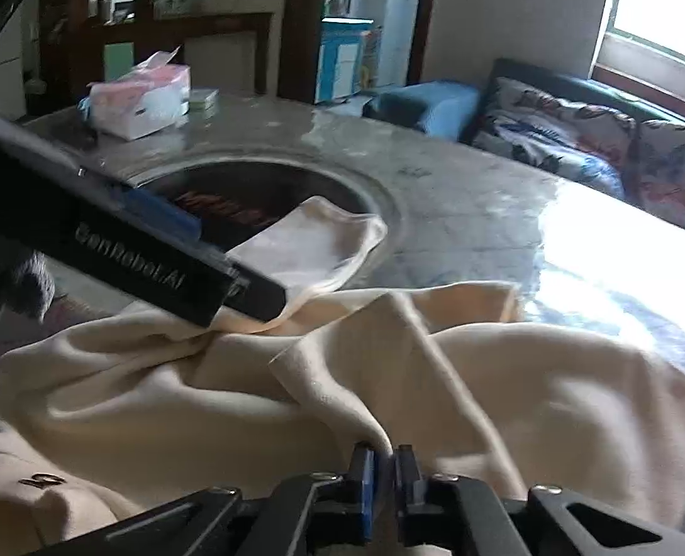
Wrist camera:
From the camera, how far is the tissue box at (x=139, y=102)? Report lengths in cm. Answer in a sentence.
Answer: Its depth is about 52.4 centimetres.
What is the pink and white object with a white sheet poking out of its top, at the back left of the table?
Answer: It is a tissue box.
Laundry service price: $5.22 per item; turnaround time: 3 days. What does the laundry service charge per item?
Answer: The laundry service charges $5.22 per item.
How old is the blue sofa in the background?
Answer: Can't tell from the photo
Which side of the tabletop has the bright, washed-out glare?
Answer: The right side
